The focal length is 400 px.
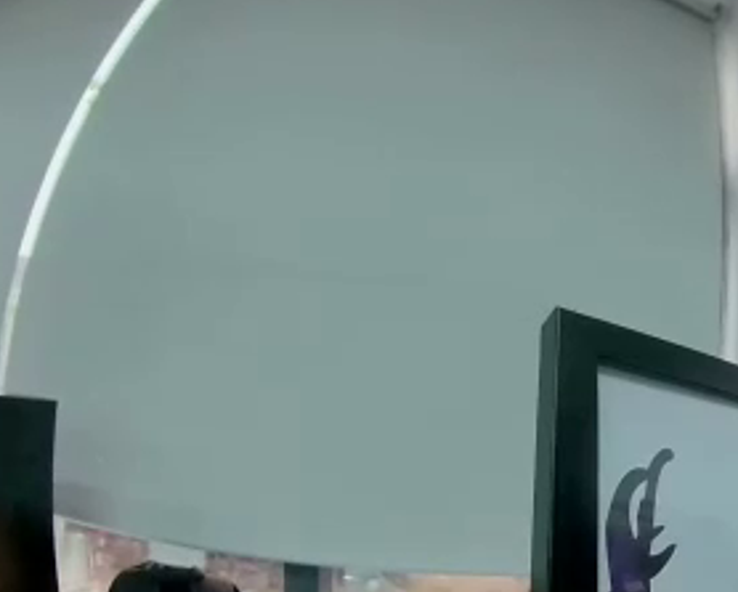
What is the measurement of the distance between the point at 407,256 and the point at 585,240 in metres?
0.375

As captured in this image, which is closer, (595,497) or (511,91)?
(595,497)

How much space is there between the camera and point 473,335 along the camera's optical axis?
757 mm

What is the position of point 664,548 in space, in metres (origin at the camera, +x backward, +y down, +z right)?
(-0.079, 0.073, 0.083)

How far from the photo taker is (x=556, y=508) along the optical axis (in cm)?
9.0

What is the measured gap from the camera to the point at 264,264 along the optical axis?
854mm

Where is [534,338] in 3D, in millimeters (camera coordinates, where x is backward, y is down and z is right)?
(-741, 73, 313)

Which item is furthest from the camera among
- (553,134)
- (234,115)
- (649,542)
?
(234,115)

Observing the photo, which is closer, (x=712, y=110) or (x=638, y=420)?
(x=638, y=420)

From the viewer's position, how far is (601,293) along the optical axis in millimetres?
753

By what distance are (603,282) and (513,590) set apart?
0.857 m

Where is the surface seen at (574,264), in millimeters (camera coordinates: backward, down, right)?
(-781, -86, 411)

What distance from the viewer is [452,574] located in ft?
2.036

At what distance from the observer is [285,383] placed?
776 millimetres

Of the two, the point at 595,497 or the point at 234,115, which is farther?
the point at 234,115

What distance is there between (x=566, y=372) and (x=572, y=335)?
13 millimetres

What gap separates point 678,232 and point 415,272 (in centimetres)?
62.5

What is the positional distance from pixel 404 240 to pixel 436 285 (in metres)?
0.111

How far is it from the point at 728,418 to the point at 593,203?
85.0cm

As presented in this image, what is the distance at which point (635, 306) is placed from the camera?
735 mm

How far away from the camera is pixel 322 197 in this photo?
0.882m

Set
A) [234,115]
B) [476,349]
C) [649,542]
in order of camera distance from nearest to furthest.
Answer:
[649,542], [476,349], [234,115]

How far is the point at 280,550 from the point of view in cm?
68.5
